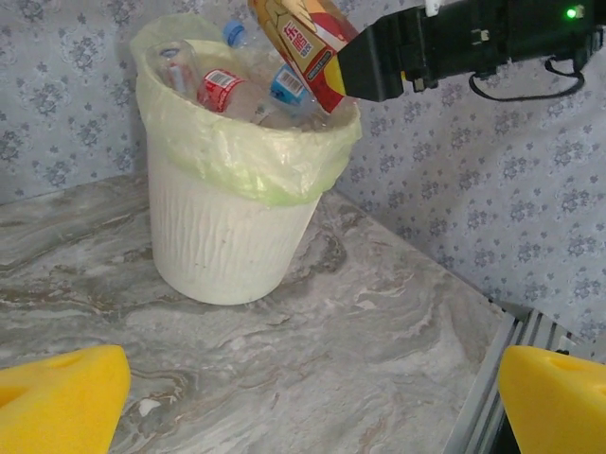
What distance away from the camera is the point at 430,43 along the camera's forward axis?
0.29m

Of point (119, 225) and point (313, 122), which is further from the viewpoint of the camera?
point (119, 225)

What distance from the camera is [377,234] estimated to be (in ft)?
2.64

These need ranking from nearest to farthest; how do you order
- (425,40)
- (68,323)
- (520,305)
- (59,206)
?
(425,40), (68,323), (59,206), (520,305)

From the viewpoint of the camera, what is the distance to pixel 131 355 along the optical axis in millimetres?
454

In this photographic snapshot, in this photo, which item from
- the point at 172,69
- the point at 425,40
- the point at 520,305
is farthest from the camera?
the point at 520,305

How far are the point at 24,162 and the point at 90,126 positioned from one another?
0.363 feet

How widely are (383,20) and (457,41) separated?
5.9cm

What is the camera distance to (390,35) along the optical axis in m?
0.29

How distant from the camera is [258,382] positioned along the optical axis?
474 mm

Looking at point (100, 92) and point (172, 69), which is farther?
point (100, 92)

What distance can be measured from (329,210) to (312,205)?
0.36 metres

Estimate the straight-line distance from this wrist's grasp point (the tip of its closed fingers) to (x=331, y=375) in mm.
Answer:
453

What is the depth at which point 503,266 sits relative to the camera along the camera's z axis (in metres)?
0.77

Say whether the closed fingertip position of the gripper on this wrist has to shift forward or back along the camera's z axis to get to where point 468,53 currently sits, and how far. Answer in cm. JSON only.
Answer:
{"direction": "forward", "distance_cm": 18.7}

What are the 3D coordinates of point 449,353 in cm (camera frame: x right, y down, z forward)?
(23.2, 20.6, 60.5)

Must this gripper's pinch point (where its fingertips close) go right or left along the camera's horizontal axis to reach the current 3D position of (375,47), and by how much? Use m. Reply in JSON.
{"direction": "right", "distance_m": 0.052}

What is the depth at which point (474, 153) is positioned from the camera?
736 millimetres

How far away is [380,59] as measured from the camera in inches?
11.47

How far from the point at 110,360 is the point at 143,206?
627 millimetres

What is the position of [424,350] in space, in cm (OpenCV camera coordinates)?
(18.8, 19.7, 59.3)

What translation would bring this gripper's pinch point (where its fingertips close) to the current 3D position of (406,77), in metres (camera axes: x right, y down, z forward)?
(0.080, -0.159, 0.210)

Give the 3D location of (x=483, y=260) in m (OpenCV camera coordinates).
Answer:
(0.378, 0.071, 0.795)

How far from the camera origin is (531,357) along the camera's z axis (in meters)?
0.08

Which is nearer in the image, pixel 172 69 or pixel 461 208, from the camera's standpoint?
pixel 172 69

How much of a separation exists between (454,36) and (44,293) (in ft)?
1.80

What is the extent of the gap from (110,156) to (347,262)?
477 mm
